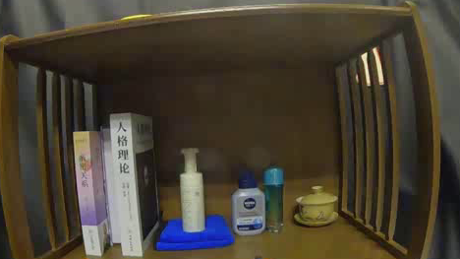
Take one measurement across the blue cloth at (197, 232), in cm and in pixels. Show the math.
Physical span ≈ 12.2 cm
Edges: (159, 236), (229, 229)
Span in pixels = √((229 − 159)² + (236 − 229)²) = 70 px
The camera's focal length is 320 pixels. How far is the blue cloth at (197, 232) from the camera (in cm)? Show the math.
Distance = focal length × physical span / span in pixels = 320 × 12.2 / 70 = 55.8 cm
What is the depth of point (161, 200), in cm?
70.6
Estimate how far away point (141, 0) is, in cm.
106.0
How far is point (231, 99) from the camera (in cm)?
69.5
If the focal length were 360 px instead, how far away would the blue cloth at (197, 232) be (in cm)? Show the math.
Distance = focal length × physical span / span in pixels = 360 × 12.2 / 70 = 62.7 cm
